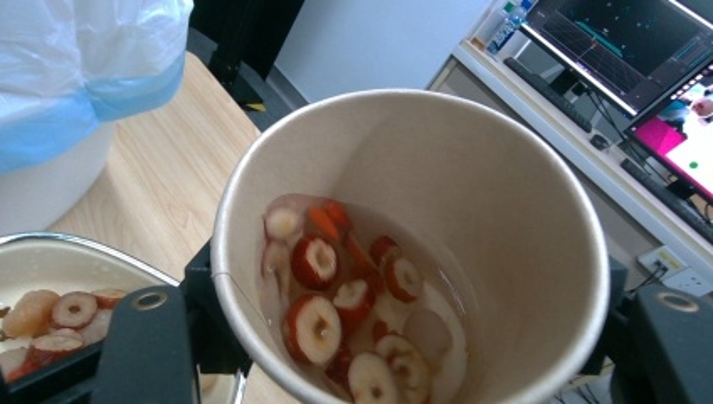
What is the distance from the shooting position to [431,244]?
0.13 metres

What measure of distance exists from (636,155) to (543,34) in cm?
67.5

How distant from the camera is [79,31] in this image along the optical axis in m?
0.19

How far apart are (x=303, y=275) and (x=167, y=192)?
0.34 metres

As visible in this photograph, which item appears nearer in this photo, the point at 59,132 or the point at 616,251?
the point at 59,132

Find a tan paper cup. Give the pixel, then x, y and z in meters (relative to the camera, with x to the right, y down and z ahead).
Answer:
(471, 194), at (0.034, -0.002, 0.106)

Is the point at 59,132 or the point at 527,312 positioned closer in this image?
the point at 527,312

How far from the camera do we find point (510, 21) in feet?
4.59

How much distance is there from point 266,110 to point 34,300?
1624 mm

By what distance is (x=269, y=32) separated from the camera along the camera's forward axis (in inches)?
58.71

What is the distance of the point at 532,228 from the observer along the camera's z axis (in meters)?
0.09

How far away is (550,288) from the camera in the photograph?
8.0 cm

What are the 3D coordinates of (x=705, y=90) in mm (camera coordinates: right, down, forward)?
(1306, -416, 1357)

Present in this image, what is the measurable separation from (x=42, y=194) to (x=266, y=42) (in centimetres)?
142.4

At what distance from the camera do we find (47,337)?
151mm

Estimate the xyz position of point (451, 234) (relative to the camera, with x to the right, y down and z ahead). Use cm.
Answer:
(3.1, 1.1, 12.0)

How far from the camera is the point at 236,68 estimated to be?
1.59m

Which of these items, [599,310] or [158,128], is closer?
[599,310]
